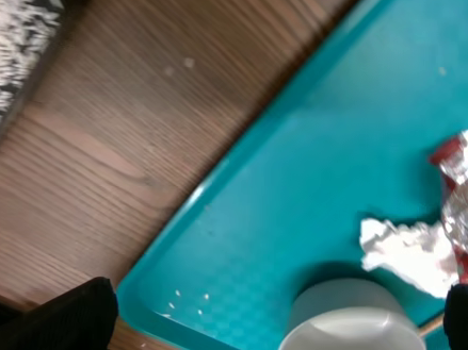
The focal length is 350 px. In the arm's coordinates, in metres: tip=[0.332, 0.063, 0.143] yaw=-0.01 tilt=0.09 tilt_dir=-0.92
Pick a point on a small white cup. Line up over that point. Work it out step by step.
Small white cup: at (352, 329)
Going straight down, the gripper lands at: (269, 114)
Offset right in the picture ≈ 0.074 m
Offset up in the picture ≈ -0.202 m
Picture right, in the arm's axes = (cos(yaw), sin(yaw)) = (cos(-0.01), sin(-0.01)) = (1.000, -0.010)
Picture up, in the arm's axes = (-sin(yaw), cos(yaw)) = (0.010, 1.000)
Move = offset right × picture right + offset up × picture up = 0.074 × (1.000, -0.010) + (-0.202) × (0.010, 1.000) = (0.072, -0.203) m
Goal = tip + move = (0.332, 0.063) + (0.072, -0.203) = (0.404, -0.140) m
Distance to move = √(0.072² + (-0.203)²) = 0.215 m
Lined up before the move (within 0.02 m)? 0.215 ≥ 0.02, so no
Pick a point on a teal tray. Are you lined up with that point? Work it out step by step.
Teal tray: at (449, 56)
Going straight down, the gripper lands at: (269, 114)
Offset right in the picture ≈ 0.110 m
Offset up in the picture ≈ 0.035 m
Picture right, in the arm's axes = (cos(yaw), sin(yaw)) = (cos(-0.01), sin(-0.01)) = (1.000, -0.010)
Picture up, in the arm's axes = (-sin(yaw), cos(yaw)) = (0.010, 1.000)
Move = offset right × picture right + offset up × picture up = 0.110 × (1.000, -0.010) + 0.035 × (0.010, 1.000) = (0.110, 0.034) m
Goal = tip + move = (0.332, 0.063) + (0.110, 0.034) = (0.442, 0.097) m
Distance to move = √(0.110² + 0.034²) = 0.115 m
Lined up (within 0.02 m)? 0.115 ≥ 0.02, so no
